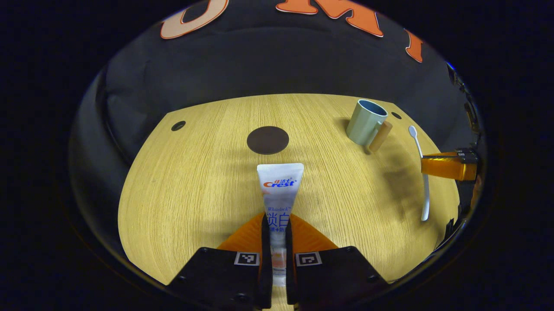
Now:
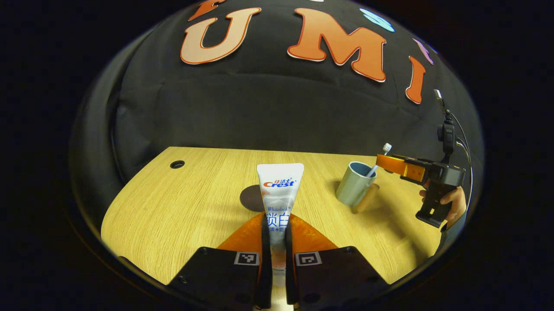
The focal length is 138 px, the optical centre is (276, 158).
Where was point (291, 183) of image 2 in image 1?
moved
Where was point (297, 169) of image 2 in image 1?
moved
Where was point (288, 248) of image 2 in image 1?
on the gripper
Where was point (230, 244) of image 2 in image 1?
on the gripper
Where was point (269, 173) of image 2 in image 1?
moved
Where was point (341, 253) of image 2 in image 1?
on the gripper
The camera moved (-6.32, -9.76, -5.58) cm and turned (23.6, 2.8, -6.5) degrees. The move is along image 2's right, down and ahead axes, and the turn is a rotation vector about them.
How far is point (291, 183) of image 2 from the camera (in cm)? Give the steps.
Same point in image 1: it moved, so can't triangulate
Depth by eye ~ 10.3 cm
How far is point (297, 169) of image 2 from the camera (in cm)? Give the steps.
Same point in image 1: it moved, so can't triangulate
Depth by eye ~ 10.1 cm
